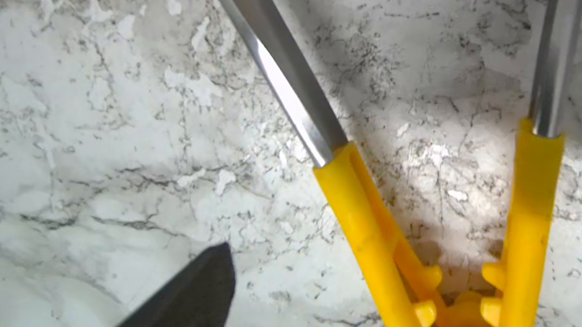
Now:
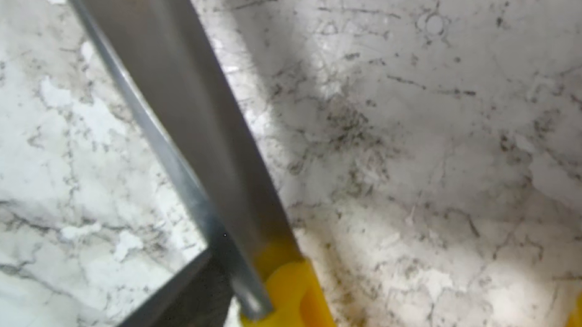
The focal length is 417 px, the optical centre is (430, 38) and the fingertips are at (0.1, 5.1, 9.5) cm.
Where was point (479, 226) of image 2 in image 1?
[458, 104]
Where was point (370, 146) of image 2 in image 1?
[380, 64]
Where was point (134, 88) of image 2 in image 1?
[257, 38]
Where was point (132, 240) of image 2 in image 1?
[228, 176]
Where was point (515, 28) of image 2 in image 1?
out of view
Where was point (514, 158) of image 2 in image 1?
[470, 50]
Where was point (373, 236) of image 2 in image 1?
[391, 130]
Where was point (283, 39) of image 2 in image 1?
[319, 5]
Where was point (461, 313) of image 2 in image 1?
[457, 173]
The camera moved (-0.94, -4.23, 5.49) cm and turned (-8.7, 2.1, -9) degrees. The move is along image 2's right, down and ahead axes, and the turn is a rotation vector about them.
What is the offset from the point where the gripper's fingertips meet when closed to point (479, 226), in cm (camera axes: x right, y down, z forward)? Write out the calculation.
Same point in image 1: (458, 104)
Lens distortion: small
With the camera's turn undone = (458, 104) rotated by (8.7, -2.1, 9) degrees = (437, 43)
Disparity in y = 43 − 226 = -183 px
Pixels from centre = 43 − 38 = 5 px
Depth = (focal length × move down − pixels from centre × move ahead) / disparity = (417 × (-4.23) − 5 × 5.49) / (-183) = (-1763.91 − 27.45) / (-183) = -1791.36 / (-183) = 9.8 cm
Right of the camera ≈ 1.2 cm
Down from the camera ≈ 4.1 cm
From the fingertips = (right, down, depth) − fingertips = (1.2, 4.1, 9.8) − (0.1, 5.1, 9.5) = (1.1, -1.0, 0.3) cm
If I closed now, would that point be between the fingertips? maybe
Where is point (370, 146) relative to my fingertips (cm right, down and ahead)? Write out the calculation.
Same point in image 1: (380, 64)
Lens distortion: small
With the camera's turn undone = (380, 64) rotated by (8.7, -2.1, 9) degrees = (366, -9)
Disparity in y = -9 − 146 = -155 px
Pixels from centre = -9 − 38 = -47 px
Depth = (focal length × move down − pixels from centre × move ahead) / disparity = (417 × (-4.23) − (-47) × 5.49) / (-155) = (-1763.91 − (-258.03)) / (-155) = -1505.88 / (-155) = 9.7 cm
Right of the camera ≈ -1.4 cm
Down from the camera ≈ 2.3 cm
From the fingertips = (right, down, depth) − fingertips = (-1.4, 2.3, 9.7) − (0.1, 5.1, 9.5) = (-1.5, -2.8, 0.2) cm
If I closed now, would that point be between the fingertips? no
